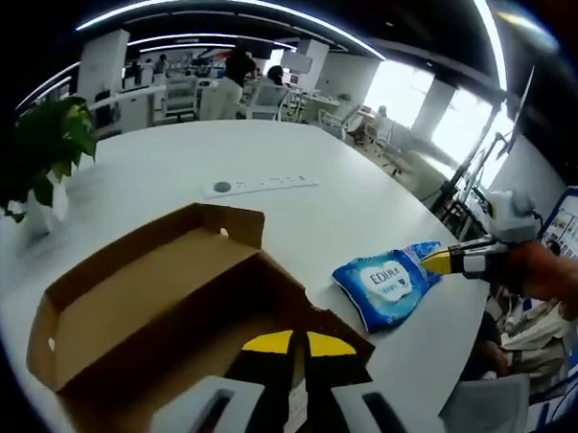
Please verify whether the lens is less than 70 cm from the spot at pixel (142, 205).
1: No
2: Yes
2
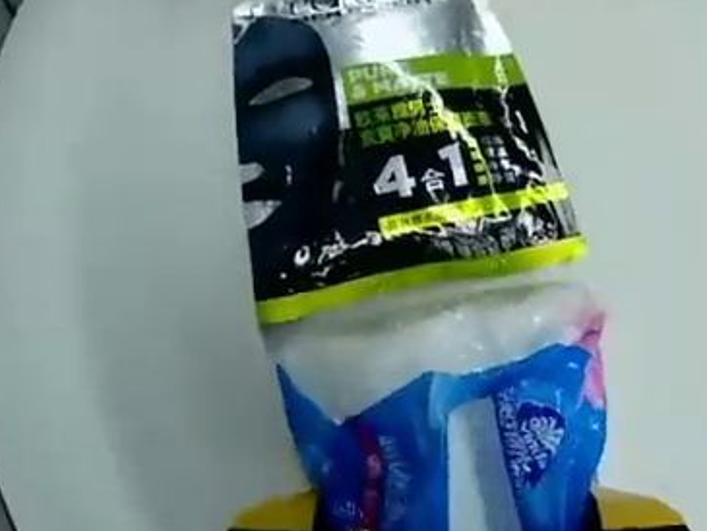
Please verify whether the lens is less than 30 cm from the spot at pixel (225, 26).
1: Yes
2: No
1
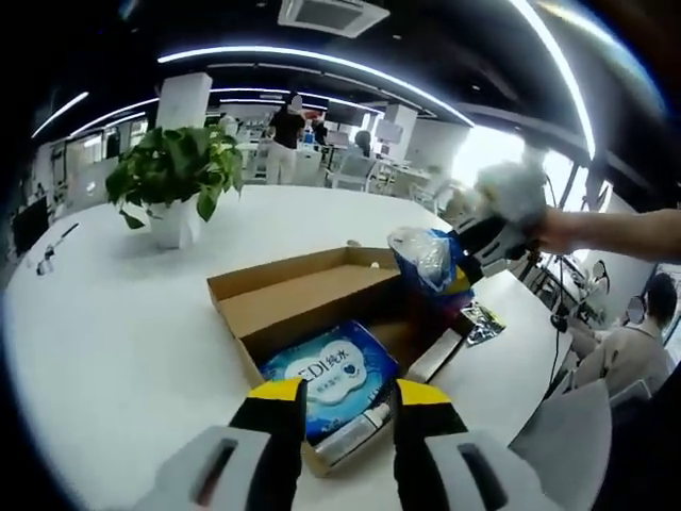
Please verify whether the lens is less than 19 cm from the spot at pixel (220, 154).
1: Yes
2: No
2
